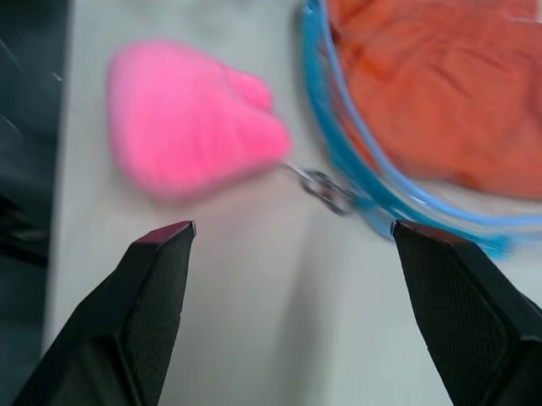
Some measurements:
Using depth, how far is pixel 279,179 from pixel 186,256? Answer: About 11.0 cm.
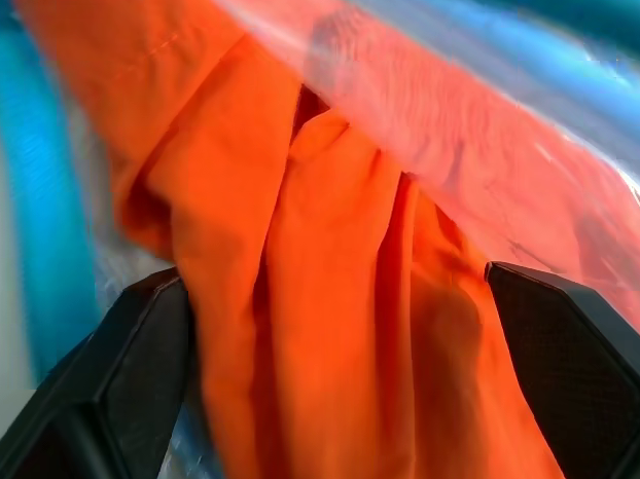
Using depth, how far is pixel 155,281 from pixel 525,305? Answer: About 7.5 cm.
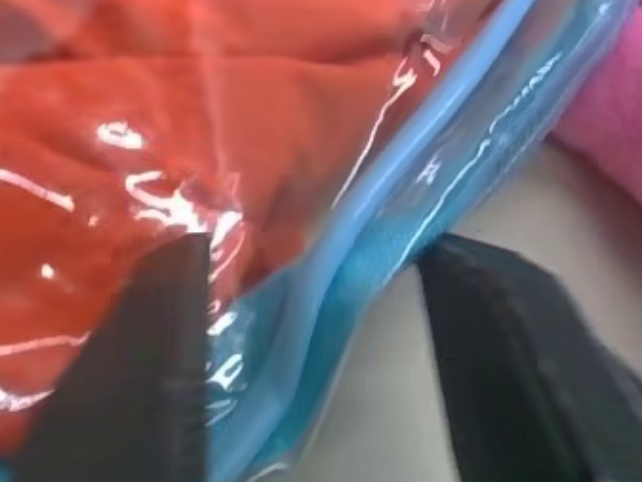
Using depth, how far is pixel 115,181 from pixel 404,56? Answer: About 5.5 cm.
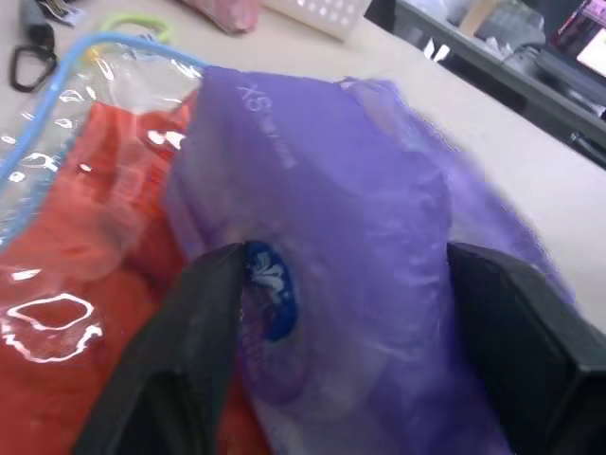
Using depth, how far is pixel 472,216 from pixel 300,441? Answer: About 7.7 cm.
